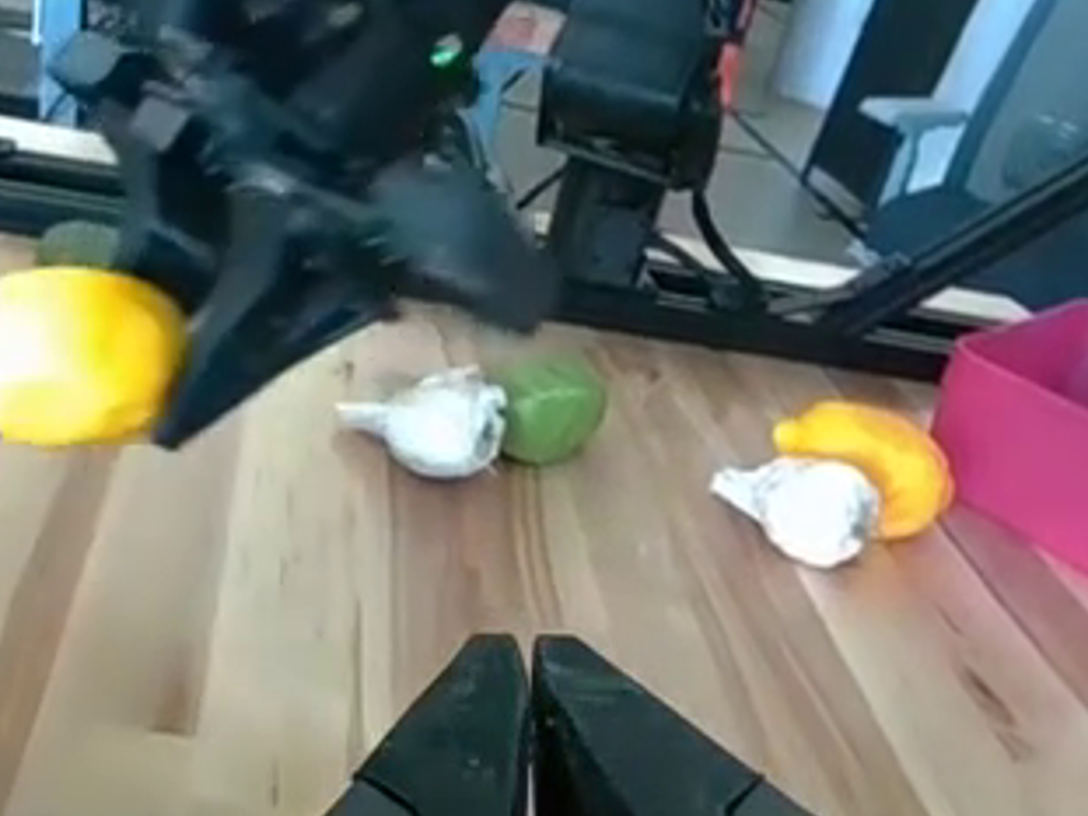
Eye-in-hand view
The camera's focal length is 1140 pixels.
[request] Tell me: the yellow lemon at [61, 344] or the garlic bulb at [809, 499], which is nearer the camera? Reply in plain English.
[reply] Of the two, the yellow lemon at [61, 344] and the garlic bulb at [809, 499], the one nearest the camera is the yellow lemon.
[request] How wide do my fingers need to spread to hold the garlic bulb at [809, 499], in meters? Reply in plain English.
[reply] Side to side, the width of the garlic bulb at [809, 499] is about 0.048 m.
